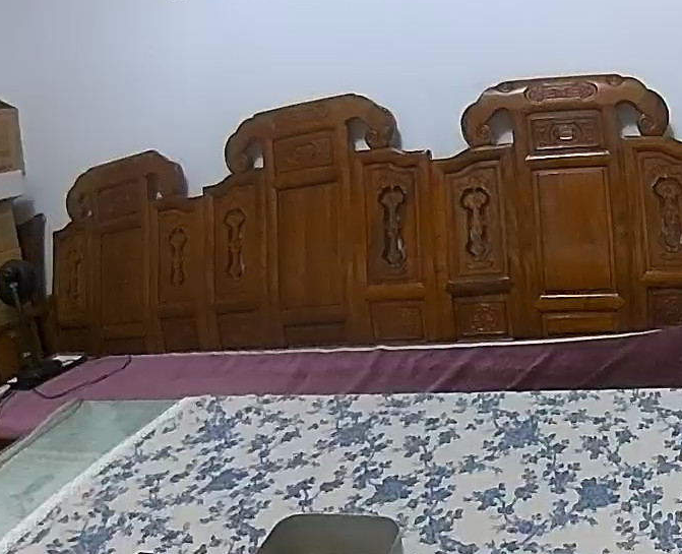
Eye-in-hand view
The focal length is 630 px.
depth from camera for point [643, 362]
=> 3.9 feet
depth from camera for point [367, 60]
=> 5.5 feet
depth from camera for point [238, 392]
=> 4.7 feet
